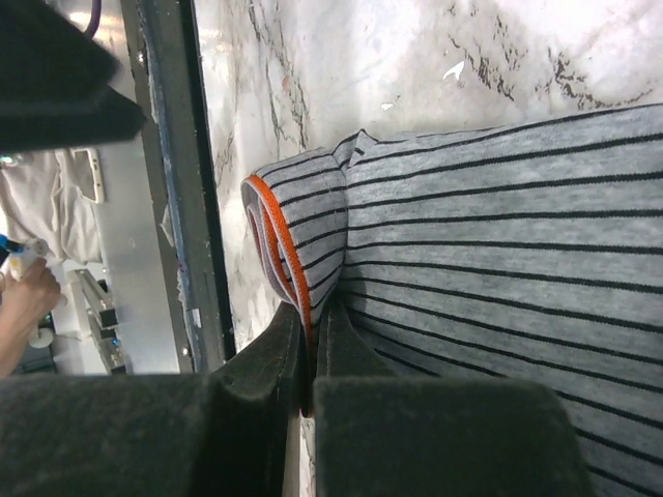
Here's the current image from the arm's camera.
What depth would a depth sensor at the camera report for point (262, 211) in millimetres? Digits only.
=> 121
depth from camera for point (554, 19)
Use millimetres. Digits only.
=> 82
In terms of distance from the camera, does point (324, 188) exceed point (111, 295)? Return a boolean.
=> False
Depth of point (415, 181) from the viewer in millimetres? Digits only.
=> 106
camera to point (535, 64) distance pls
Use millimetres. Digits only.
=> 87
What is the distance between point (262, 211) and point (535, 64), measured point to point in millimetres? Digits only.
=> 78
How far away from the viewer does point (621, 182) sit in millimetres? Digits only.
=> 72
